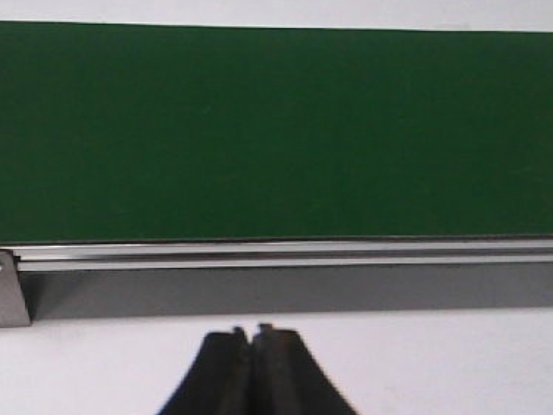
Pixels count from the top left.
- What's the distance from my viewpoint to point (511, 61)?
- The depth is 42.8 centimeters.
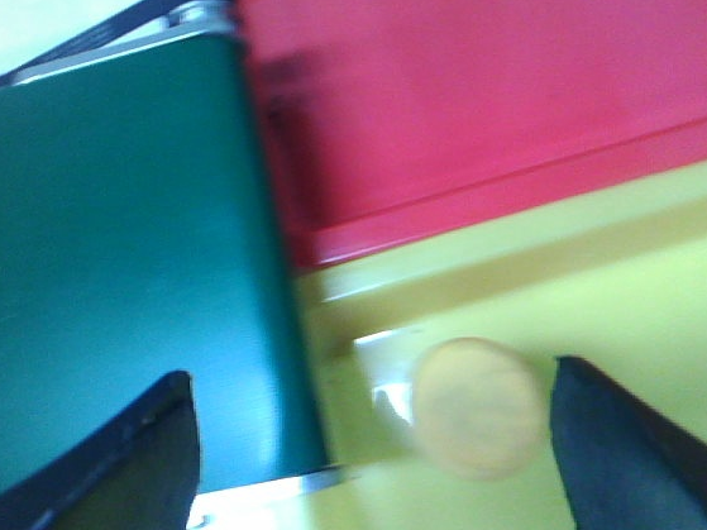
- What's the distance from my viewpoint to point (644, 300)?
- The depth is 24.2 centimeters.
